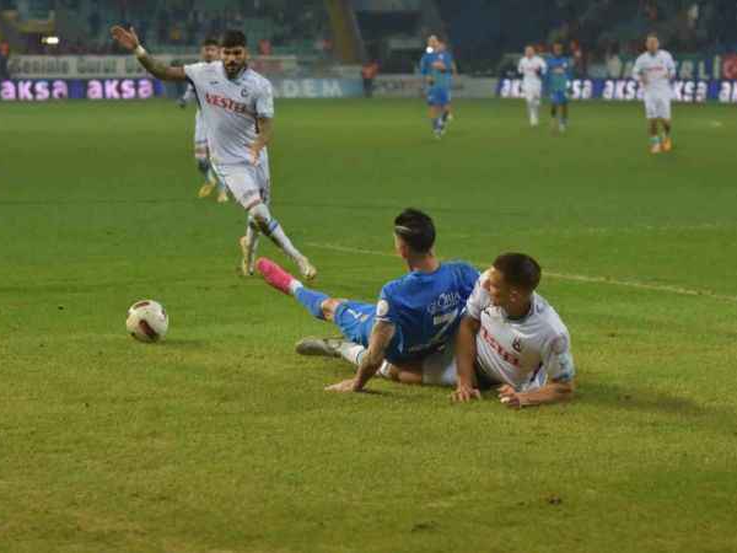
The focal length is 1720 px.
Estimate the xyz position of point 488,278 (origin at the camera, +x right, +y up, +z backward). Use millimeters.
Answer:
(695, -11, -9947)

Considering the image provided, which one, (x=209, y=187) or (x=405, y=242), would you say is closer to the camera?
(x=405, y=242)

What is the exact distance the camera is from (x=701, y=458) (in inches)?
344

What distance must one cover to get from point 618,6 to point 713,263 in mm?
61386

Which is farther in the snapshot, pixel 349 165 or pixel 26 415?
pixel 349 165

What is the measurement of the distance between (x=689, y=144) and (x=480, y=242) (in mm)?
20025

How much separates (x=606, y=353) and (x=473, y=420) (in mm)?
2643

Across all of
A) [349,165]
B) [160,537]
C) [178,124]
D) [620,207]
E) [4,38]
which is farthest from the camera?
[4,38]

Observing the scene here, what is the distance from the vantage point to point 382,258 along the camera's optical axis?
1827cm

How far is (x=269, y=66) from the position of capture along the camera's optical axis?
2930 inches

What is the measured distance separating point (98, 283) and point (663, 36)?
60827 millimetres

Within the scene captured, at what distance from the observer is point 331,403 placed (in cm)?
1020

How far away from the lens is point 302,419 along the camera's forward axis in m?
9.69

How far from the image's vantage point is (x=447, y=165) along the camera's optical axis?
32.6 metres

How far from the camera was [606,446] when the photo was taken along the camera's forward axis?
9005 millimetres

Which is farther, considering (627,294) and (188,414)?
(627,294)

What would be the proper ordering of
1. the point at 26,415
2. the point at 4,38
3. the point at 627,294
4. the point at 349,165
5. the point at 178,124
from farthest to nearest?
1. the point at 4,38
2. the point at 178,124
3. the point at 349,165
4. the point at 627,294
5. the point at 26,415

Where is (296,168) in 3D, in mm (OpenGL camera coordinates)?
(-1329, 1988, -31748)

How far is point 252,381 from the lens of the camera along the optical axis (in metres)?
10.9

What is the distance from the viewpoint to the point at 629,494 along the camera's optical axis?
7966 mm

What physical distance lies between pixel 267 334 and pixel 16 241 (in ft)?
25.4

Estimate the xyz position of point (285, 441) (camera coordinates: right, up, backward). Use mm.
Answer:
(-439, -874, -9082)

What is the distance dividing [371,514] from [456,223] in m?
14.4
